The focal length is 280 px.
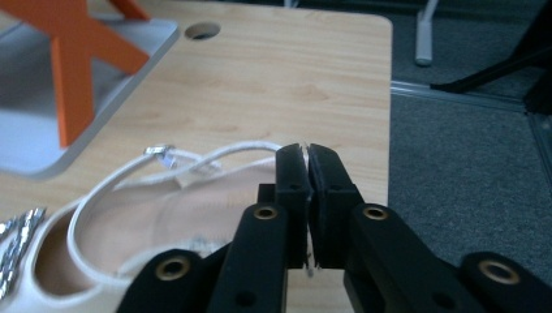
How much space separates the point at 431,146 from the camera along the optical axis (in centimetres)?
100.4

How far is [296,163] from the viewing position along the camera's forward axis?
97mm

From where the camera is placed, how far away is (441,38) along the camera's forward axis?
1.412 m

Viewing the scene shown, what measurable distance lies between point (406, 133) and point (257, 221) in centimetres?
109.6

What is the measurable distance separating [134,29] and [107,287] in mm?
342

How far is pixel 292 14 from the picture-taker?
40.7cm

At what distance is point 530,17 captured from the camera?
1495mm

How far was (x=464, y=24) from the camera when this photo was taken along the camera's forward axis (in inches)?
58.57

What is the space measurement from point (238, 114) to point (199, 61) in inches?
4.28

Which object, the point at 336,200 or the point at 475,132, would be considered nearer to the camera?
the point at 336,200

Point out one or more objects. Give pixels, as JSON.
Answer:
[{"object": "sandal", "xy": [163, 226]}]

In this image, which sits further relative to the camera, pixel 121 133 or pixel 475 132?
pixel 475 132

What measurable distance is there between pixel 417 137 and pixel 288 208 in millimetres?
1084

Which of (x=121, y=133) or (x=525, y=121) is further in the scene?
(x=525, y=121)

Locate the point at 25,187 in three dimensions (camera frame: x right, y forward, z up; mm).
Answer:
(-214, 240, -26)

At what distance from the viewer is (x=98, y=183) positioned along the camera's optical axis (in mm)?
240

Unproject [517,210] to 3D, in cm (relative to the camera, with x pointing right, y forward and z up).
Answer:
(72.9, 84.6, -16.4)

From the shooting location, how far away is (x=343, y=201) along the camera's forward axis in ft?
0.256
